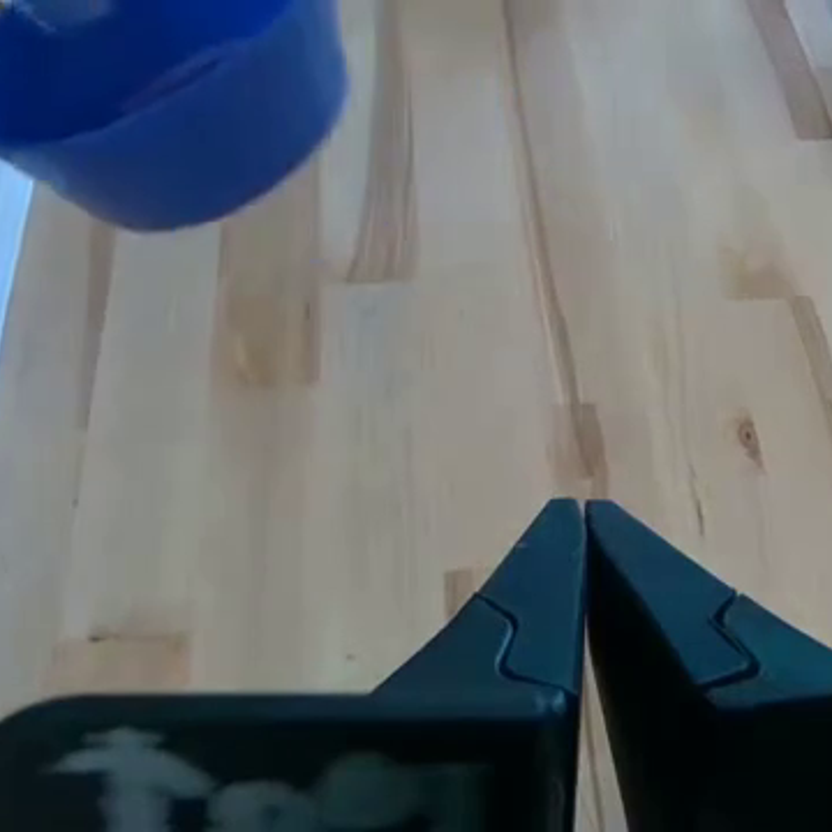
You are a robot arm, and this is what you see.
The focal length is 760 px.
1. Would lining up on the blue bowl located at column 199, row 137 mean heading right? Return a boolean.
false
2. To line the tool tip up with the blue bowl located at column 199, row 137, do you move up or down in the image?
up
3. After going 5 centimetres forward, am I still short of the blue bowl located at column 199, row 137? Return a boolean.
true
